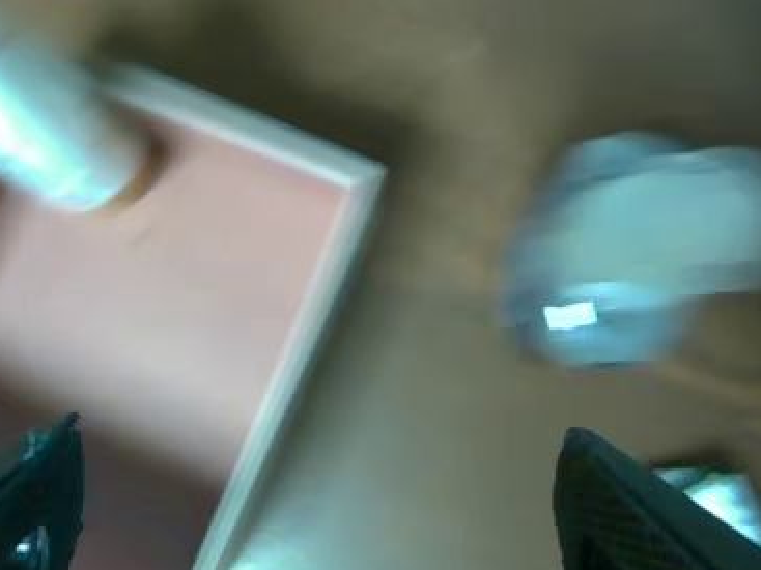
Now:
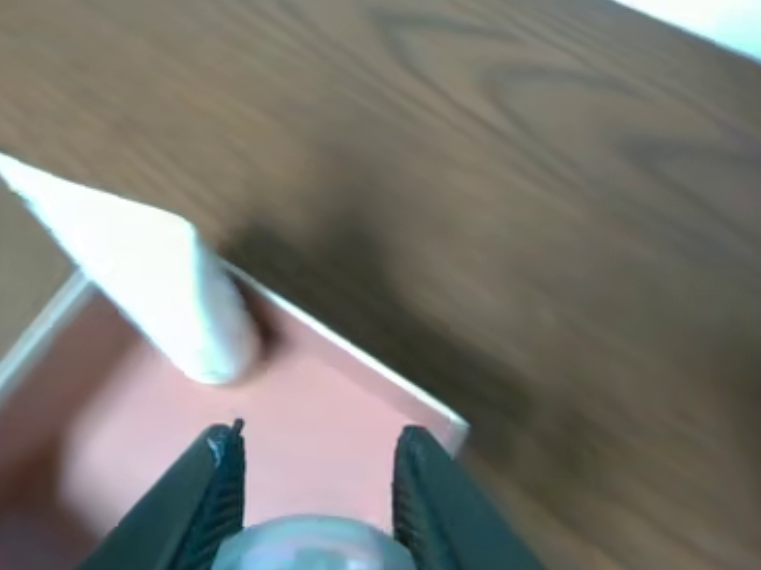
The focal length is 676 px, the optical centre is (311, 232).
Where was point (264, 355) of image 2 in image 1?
[151, 169]
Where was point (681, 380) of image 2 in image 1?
[608, 98]
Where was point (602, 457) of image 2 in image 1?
[532, 197]
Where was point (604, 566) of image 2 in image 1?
hidden
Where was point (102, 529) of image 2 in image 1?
[20, 387]
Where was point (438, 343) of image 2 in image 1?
[340, 113]
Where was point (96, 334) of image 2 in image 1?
out of view
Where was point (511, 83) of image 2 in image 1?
out of view
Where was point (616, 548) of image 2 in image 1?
hidden
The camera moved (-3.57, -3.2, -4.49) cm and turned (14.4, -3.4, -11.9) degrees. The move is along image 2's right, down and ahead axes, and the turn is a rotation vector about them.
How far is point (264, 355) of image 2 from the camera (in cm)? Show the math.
In image 1: (151, 169)
Lens distortion: small
Corrected for the turn = (151, 169) rotated by (-14.4, 3.4, 11.9) degrees = (191, 311)
Shift in x = 191 - 264 = -73 px
Pixels from centre = 191 - 311 = -120 px
Depth = (focal length * move right - pixels from centre * move ahead) / shift = (676 * (-3.57) - (-120) * (-4.49)) / (-73) = (-2413.32 - 538.8) / (-73) = -2952.12 / (-73) = 40.4 cm
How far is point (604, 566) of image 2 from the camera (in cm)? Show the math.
In image 1: hidden, so can't triangulate
Depth by eye ≈ 33.9 cm
